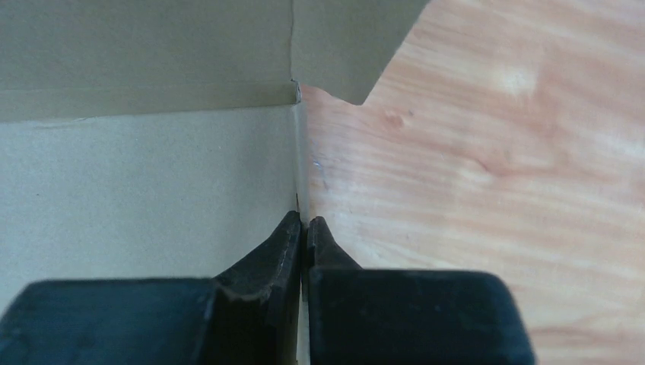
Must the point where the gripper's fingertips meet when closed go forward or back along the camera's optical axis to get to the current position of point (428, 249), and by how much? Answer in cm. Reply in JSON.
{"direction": "forward", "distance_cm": 2.1}

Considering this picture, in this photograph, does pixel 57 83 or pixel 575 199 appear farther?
pixel 575 199

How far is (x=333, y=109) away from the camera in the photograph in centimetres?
15.2

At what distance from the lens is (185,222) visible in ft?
0.501

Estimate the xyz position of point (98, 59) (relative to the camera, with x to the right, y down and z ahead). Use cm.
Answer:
(-9.3, -5.1, 13.6)

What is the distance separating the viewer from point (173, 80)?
0.141 metres

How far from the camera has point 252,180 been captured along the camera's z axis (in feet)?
0.502

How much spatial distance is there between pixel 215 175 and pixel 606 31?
204 millimetres

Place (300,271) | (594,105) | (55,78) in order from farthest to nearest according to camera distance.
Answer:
(594,105), (55,78), (300,271)

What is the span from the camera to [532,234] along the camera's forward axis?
0.176 metres

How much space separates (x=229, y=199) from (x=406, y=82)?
10.0 centimetres

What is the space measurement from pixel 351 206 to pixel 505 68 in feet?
0.331

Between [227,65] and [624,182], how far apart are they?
0.714 ft

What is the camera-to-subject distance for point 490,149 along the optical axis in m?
0.165

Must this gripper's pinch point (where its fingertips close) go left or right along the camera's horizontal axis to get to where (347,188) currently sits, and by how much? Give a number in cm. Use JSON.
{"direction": "right", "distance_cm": 2.0}

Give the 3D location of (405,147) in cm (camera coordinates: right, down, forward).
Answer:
(4.2, -1.6, 15.9)

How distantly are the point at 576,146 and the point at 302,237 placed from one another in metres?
0.157

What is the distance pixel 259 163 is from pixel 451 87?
3.88 inches

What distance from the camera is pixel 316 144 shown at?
15.4 centimetres

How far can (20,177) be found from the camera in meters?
0.141

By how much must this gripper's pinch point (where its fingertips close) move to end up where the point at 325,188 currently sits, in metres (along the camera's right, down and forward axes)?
(0.009, -0.014, 0.009)

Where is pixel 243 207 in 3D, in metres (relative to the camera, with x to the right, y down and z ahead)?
(-0.036, 0.013, 0.155)

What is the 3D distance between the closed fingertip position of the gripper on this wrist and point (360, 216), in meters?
0.030

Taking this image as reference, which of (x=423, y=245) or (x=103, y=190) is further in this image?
(x=423, y=245)

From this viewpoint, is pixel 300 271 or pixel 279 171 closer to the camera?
pixel 300 271

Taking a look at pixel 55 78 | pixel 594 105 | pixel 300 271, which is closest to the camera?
pixel 300 271

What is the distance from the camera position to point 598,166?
174 millimetres
